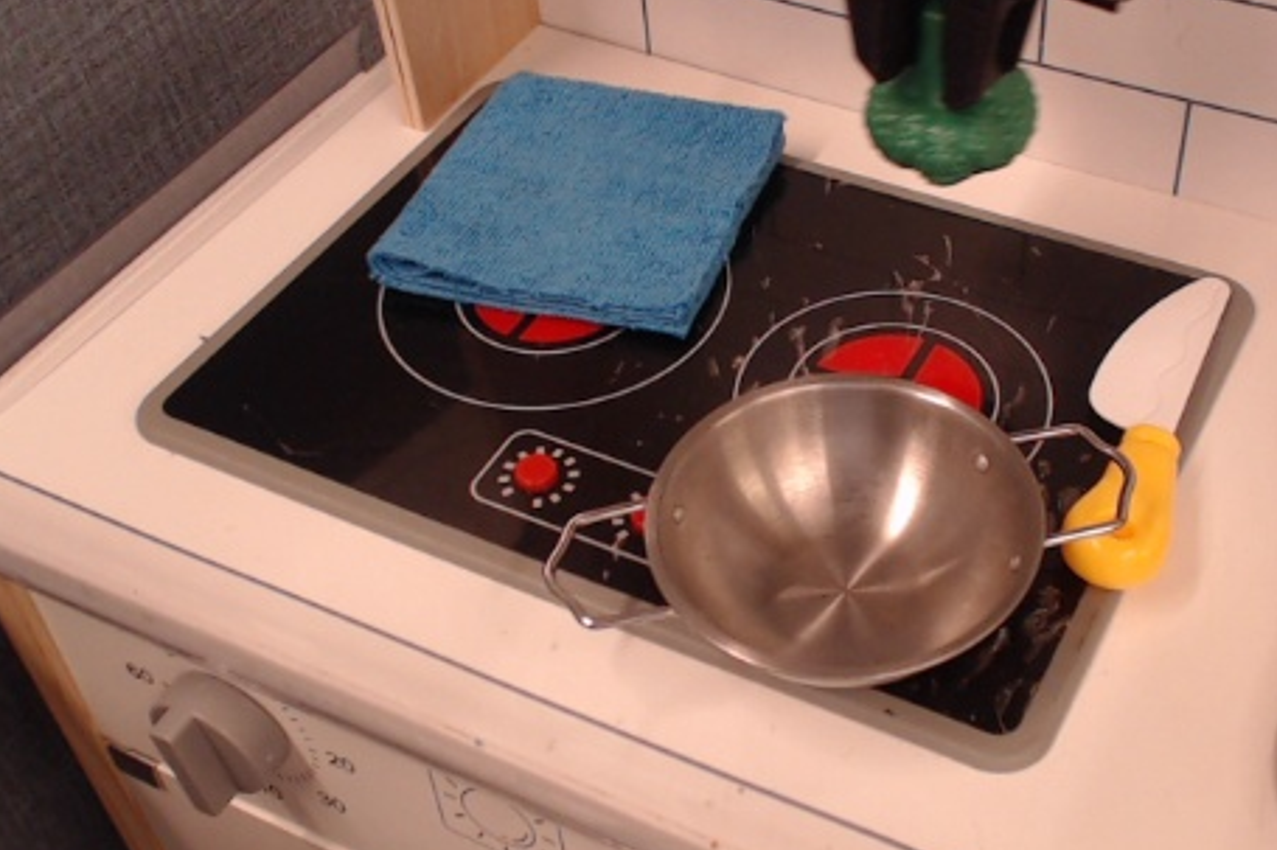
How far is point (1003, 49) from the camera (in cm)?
45.5
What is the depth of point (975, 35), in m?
0.429
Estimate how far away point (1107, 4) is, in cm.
41.3
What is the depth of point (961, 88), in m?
0.444
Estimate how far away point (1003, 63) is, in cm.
45.9
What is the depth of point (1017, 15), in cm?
44.8
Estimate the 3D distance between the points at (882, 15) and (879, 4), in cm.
0.4
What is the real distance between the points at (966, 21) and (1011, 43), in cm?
2.9
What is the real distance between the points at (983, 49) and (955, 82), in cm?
1.5
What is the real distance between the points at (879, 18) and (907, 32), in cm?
1.9
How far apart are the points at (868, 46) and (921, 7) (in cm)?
2.3
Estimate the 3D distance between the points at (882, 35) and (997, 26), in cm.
3.9
